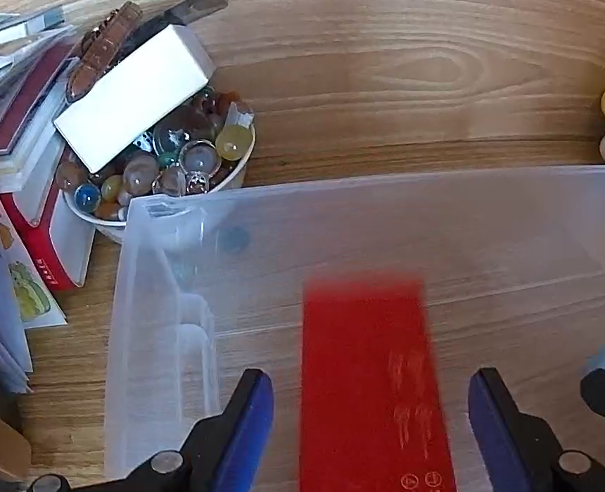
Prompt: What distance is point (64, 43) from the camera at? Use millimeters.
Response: Approximately 192 mm.

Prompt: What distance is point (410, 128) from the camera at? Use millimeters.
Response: Approximately 300 mm.

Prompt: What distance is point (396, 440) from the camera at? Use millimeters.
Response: Approximately 146 mm.

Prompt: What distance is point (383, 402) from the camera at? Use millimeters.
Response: Approximately 160 mm.

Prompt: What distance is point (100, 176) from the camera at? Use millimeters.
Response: Approximately 200 mm.

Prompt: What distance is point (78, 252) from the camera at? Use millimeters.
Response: Approximately 218 mm.

